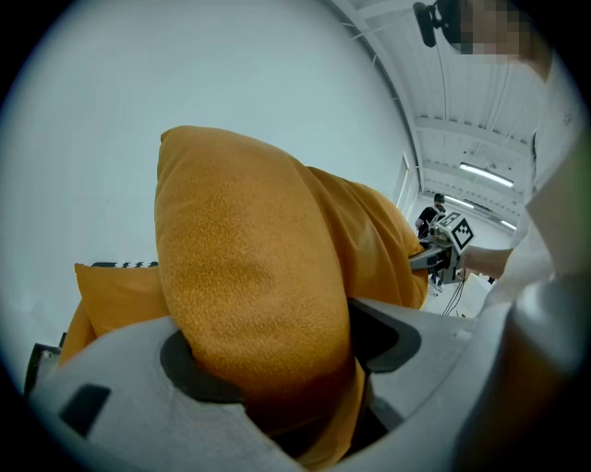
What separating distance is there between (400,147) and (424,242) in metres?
2.543

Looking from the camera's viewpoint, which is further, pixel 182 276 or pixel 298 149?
pixel 298 149

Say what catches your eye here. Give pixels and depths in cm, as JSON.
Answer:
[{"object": "fabric", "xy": [248, 277], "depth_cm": 5.4}]

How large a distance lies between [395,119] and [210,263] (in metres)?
2.627

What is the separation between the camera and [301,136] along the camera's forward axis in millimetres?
730

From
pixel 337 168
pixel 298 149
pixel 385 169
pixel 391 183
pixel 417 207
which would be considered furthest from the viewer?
pixel 417 207

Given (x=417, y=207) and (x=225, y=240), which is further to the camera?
(x=417, y=207)

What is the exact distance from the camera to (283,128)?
64.9cm

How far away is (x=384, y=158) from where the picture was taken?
1514mm

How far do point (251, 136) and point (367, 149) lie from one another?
1202mm

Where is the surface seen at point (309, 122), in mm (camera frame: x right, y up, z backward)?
(83, 695, -721)

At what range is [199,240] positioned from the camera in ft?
0.176

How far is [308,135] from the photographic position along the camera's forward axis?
0.755 m

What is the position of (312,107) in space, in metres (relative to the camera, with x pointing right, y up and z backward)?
(0.101, 0.794, -0.687)

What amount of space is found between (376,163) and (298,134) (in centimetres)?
119.2

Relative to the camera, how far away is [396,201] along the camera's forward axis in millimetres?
3077

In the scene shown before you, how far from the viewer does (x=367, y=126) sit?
107.9 cm

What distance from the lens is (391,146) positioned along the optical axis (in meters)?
1.539
